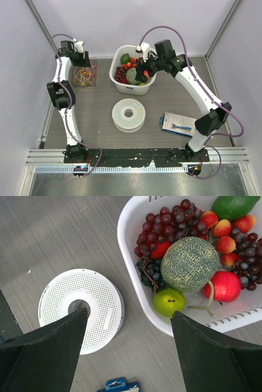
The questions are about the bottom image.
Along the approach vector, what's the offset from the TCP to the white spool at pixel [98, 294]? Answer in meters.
0.154 m

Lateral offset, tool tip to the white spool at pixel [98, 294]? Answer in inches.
Left: 2.9 in

